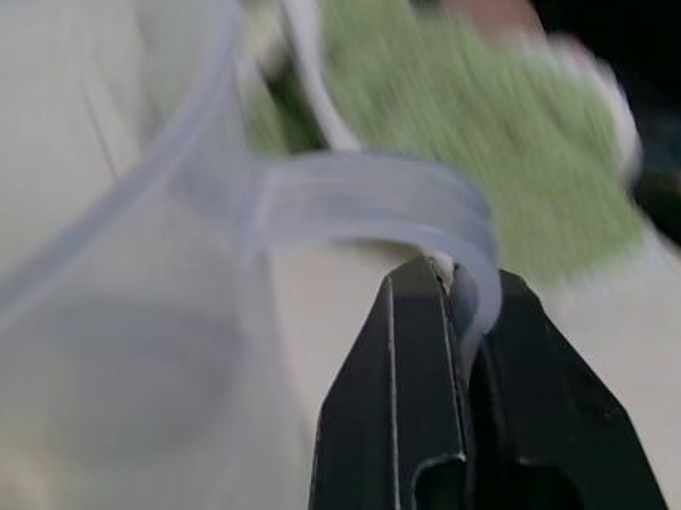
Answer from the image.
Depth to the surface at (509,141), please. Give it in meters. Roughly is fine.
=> 0.20
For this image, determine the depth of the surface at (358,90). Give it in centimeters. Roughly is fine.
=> 19
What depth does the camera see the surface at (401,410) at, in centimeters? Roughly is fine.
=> 6
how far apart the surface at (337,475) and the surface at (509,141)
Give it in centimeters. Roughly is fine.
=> 16
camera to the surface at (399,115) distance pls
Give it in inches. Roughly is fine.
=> 8
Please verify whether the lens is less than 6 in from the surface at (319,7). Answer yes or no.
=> no
